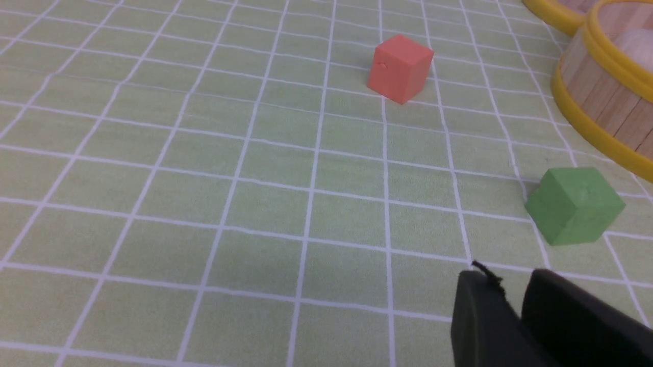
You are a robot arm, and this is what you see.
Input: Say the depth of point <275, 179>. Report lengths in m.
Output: 0.290 m.
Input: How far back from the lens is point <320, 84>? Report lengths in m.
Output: 0.375 m.
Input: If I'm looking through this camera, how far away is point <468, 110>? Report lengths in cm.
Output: 38.1 cm.
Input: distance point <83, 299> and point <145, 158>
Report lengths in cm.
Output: 10.0 cm.
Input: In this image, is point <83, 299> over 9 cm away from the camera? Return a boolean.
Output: True
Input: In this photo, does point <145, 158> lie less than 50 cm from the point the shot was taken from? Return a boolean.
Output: True
